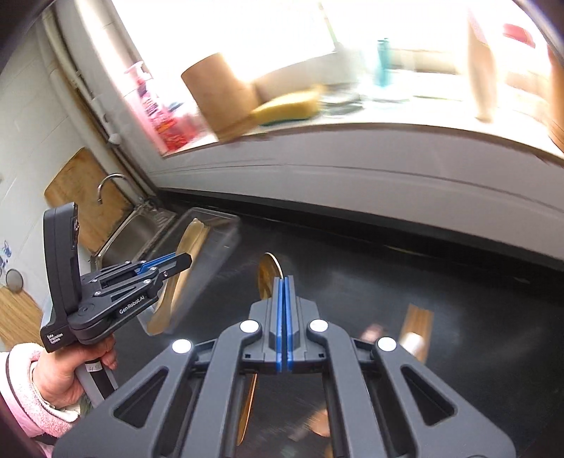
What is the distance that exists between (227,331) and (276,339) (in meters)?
0.019

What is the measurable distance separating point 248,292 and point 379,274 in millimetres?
194

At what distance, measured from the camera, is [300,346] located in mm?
73

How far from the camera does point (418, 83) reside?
0.580 ft

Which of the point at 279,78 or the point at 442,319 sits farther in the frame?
the point at 279,78

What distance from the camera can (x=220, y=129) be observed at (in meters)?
0.300

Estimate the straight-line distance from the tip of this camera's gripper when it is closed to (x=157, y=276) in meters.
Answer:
0.123

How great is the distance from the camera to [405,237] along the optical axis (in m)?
0.252

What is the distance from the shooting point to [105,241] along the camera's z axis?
823 mm

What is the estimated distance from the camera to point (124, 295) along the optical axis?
5.44 inches

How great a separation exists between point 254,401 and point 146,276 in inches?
7.64

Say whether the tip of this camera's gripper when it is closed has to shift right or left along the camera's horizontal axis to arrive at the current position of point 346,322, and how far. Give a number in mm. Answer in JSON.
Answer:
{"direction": "right", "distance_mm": 75}

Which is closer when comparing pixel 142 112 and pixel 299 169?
pixel 299 169

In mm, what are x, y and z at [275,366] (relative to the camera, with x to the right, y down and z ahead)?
(-3, 48, 66)

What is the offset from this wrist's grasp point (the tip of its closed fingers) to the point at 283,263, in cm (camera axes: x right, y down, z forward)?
(0.0, 1.5, 20.9)

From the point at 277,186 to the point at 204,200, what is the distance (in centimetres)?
28.1

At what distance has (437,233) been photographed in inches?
8.64

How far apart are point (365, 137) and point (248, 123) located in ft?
0.589

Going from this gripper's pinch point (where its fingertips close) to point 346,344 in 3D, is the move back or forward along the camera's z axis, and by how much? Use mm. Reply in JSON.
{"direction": "back", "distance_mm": 61}

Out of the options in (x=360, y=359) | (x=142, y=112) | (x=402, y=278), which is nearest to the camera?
(x=360, y=359)

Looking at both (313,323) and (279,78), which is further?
(279,78)

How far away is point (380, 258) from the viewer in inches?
10.89

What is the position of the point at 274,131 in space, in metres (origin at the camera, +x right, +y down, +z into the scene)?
(-0.011, -0.133, 0.267)

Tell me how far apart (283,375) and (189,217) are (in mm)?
418

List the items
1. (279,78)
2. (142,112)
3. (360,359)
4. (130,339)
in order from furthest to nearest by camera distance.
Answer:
(142,112), (130,339), (279,78), (360,359)

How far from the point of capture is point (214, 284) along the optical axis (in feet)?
1.188

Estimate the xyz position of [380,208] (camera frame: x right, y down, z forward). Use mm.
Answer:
(130, -29, 266)
